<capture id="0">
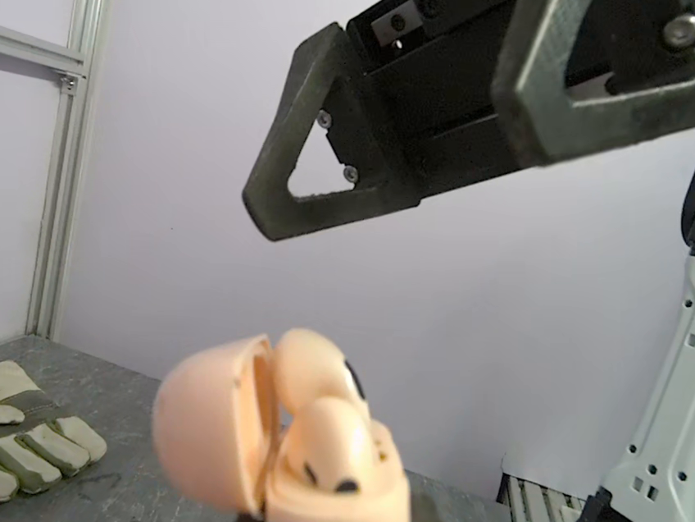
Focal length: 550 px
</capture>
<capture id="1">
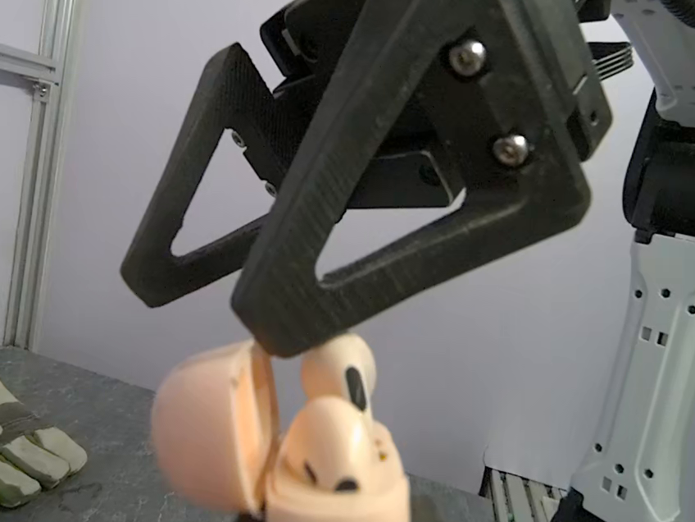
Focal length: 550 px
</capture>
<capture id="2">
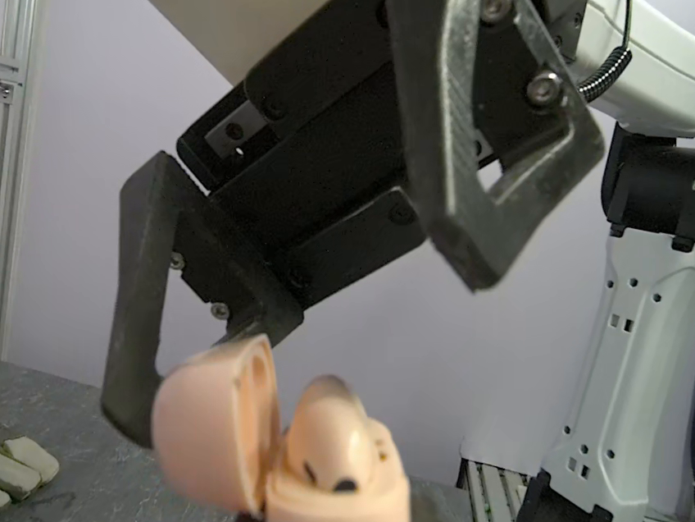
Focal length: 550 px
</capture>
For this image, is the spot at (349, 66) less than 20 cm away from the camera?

yes

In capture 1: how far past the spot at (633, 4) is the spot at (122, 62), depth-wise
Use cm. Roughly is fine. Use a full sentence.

How much farther the spot at (122, 62) is than the spot at (633, 4) from the camera: 53 cm.

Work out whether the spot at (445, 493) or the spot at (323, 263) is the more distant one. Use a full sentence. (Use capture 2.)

Of the two, the spot at (445, 493) and the spot at (323, 263), the farther is the spot at (445, 493).

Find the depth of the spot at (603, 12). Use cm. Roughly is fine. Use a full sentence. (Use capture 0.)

The z-distance from the camera to the spot at (603, 12) is 12 cm.

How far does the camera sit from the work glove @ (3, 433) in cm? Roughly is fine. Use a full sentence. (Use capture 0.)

In camera coordinates, the work glove @ (3, 433) has a depth of 56 cm.

